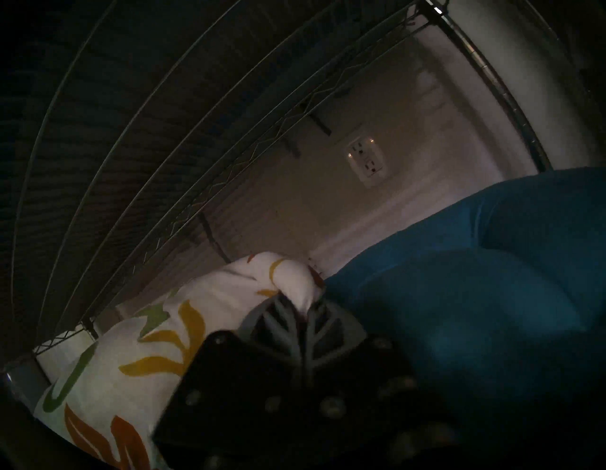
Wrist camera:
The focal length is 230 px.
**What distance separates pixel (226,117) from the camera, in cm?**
27.4

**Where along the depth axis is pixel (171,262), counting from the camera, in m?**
0.660

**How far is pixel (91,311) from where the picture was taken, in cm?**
57.8

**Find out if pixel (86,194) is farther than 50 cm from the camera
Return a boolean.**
False

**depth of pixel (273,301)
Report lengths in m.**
0.106

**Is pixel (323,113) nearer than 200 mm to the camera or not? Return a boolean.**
False

